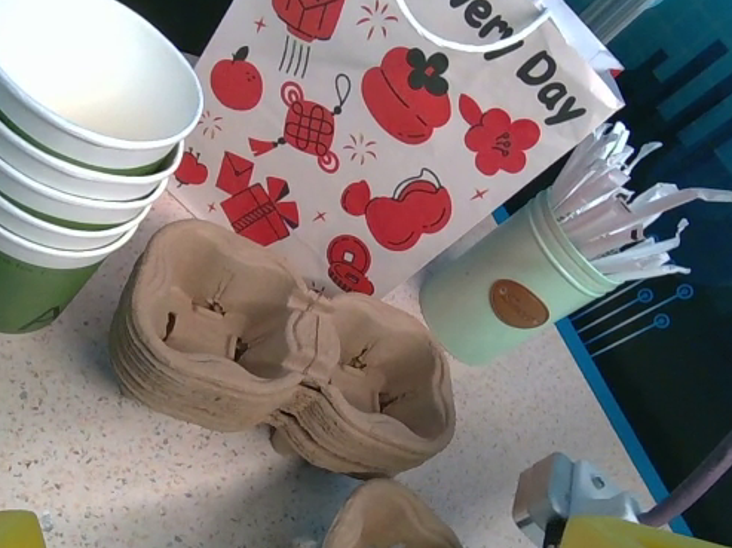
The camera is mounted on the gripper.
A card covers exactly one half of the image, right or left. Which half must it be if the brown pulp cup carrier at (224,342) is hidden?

left

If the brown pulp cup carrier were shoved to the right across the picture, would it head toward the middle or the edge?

the middle

